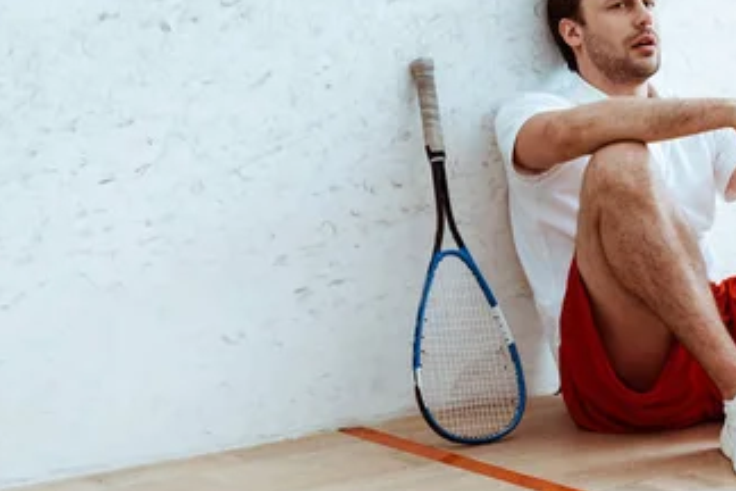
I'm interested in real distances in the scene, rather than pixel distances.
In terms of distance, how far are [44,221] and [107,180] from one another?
0.13 meters

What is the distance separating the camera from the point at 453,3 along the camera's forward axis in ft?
10.2

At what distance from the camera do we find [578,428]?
2.90 metres

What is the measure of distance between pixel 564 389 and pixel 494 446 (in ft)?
0.55

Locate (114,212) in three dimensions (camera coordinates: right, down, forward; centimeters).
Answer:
(-44, -6, 283)

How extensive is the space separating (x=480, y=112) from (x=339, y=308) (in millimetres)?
486

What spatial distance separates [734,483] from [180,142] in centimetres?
116

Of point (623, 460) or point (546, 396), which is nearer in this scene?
point (623, 460)

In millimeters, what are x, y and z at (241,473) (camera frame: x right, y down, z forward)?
(-214, 389, 2742)

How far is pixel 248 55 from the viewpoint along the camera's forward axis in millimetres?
2931

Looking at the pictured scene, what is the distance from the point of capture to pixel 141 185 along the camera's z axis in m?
2.85

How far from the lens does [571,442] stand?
2.78 metres

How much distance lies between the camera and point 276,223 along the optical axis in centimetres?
297

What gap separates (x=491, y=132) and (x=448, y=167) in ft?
0.40

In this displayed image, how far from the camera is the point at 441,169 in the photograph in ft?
9.78

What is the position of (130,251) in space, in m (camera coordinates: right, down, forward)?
(-0.42, 0.01, 2.85)

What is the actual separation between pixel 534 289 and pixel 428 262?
22cm

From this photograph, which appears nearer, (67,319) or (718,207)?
(67,319)

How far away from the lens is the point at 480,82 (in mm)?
3148

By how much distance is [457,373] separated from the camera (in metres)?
2.99
